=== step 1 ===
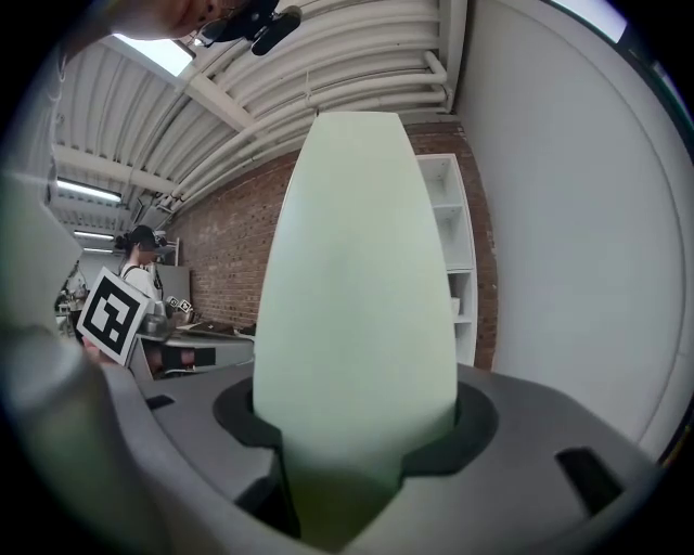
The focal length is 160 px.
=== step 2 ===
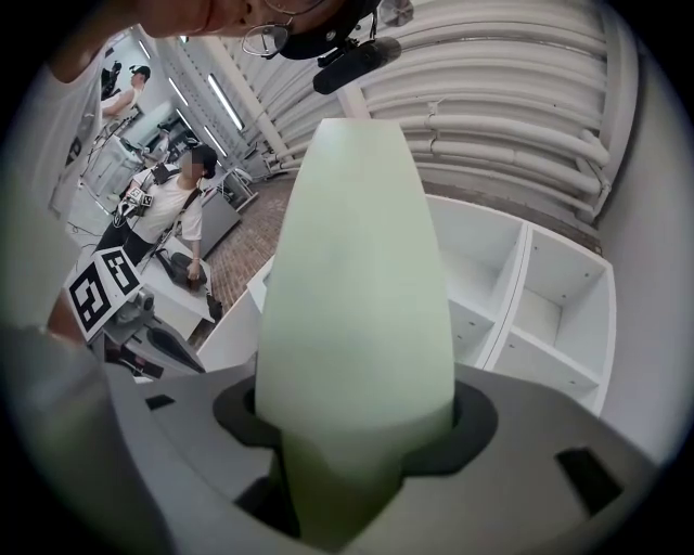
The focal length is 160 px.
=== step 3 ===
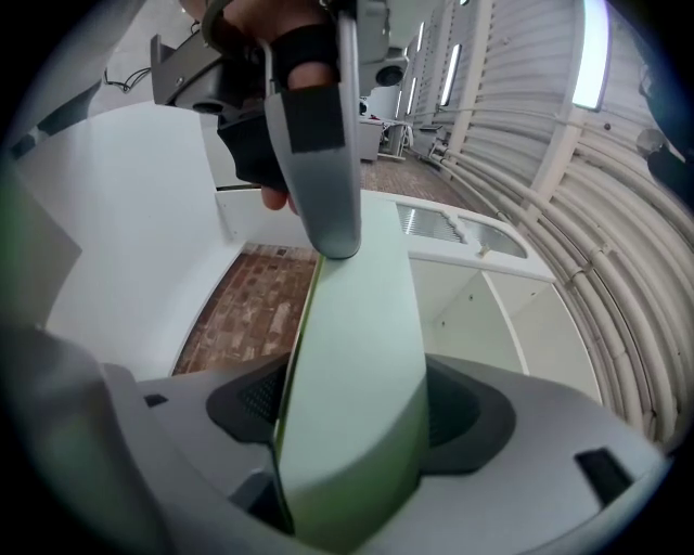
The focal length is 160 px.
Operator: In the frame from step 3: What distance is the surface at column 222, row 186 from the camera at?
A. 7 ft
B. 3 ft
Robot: B.
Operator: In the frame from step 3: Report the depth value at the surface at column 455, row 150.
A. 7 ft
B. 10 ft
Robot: A.
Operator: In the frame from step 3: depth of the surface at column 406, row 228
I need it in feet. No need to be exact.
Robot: 1 ft.
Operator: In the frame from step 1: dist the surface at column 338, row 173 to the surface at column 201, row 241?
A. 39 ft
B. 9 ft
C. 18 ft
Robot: B.
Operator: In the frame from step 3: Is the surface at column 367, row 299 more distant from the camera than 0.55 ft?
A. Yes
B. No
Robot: B.
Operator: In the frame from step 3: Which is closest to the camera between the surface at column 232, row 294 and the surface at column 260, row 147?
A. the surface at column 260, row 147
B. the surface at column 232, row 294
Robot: A.
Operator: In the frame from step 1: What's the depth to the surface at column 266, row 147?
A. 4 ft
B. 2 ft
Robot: A.
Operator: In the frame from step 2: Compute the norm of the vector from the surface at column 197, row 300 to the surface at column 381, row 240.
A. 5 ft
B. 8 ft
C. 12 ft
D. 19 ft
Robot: A.
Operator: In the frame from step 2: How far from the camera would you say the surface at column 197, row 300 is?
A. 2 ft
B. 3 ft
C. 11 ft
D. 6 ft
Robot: B.
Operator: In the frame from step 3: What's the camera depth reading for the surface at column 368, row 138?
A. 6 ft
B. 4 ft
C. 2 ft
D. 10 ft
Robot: A.
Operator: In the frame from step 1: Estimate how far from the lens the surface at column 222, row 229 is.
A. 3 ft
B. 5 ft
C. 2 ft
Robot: B.
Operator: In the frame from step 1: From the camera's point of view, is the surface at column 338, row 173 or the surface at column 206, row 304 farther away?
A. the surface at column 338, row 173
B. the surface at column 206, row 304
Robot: B.
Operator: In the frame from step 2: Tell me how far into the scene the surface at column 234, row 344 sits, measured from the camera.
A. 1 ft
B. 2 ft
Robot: B.
